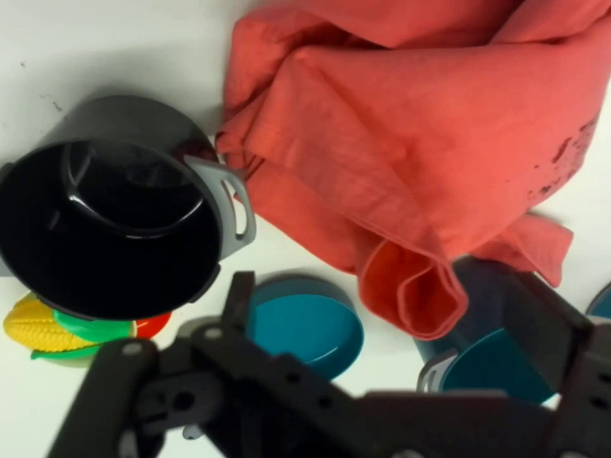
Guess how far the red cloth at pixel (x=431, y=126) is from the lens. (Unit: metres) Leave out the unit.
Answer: 0.259
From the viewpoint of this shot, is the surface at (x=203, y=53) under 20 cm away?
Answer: No.
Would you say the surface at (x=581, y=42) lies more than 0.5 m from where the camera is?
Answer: No.
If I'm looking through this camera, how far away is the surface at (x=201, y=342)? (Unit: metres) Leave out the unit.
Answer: 0.111
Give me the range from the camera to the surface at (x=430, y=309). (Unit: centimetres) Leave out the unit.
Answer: 27.4
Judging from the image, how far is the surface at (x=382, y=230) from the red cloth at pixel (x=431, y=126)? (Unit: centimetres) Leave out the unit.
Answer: 6.5
